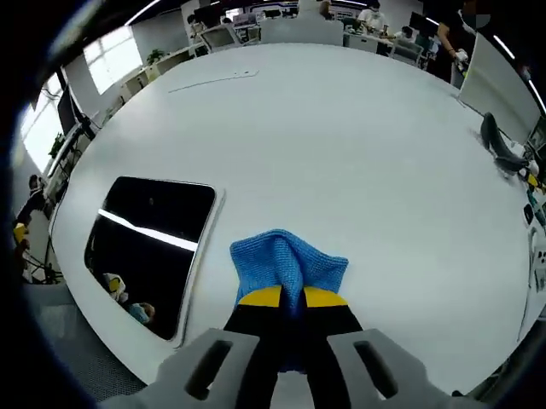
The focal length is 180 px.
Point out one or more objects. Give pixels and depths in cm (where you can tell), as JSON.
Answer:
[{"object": "dark mirror", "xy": [149, 244]}, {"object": "blue cleaning cloth", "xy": [289, 261], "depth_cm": 10.6}, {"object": "white bench", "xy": [358, 153], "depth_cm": 18.5}]

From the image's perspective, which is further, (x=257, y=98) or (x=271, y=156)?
(x=257, y=98)

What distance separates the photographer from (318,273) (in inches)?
4.21

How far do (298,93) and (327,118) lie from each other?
0.318 ft

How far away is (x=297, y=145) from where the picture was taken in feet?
0.64

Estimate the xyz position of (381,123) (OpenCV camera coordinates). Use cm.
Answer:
(14.8, -12.5, 21.7)

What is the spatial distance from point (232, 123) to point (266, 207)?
0.15 meters

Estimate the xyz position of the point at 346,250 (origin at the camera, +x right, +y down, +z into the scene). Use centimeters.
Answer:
(5.1, 3.4, 13.3)

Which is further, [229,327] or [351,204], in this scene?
[351,204]

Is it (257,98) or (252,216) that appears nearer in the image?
(252,216)

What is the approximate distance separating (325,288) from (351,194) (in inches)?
3.53

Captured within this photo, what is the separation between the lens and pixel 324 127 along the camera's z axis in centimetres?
21.1

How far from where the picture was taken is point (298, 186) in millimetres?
166

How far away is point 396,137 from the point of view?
0.20 m

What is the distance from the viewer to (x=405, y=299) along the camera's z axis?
0.11 m

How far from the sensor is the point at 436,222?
0.448ft

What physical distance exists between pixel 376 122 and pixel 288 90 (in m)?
0.16

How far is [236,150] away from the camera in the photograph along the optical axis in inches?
7.78
